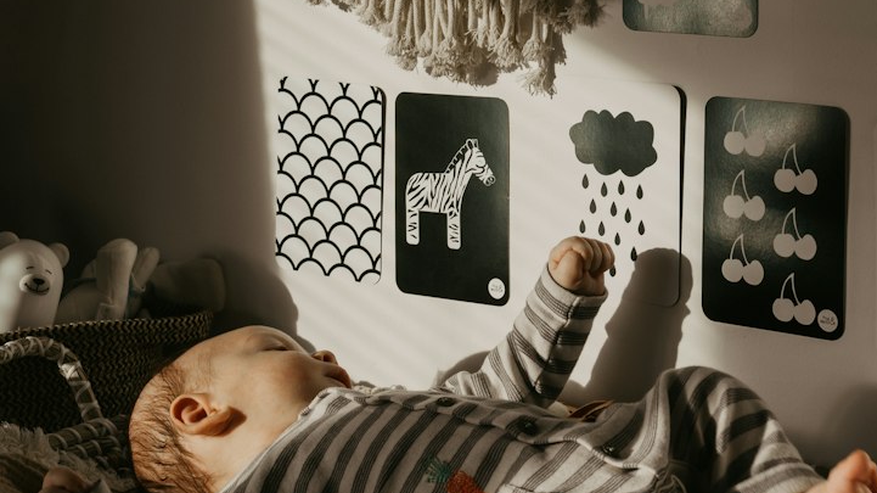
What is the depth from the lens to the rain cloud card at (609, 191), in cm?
152.1
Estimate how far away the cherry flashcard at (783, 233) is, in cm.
142.6
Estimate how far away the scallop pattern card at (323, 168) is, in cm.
172.3
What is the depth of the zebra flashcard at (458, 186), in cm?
162.6
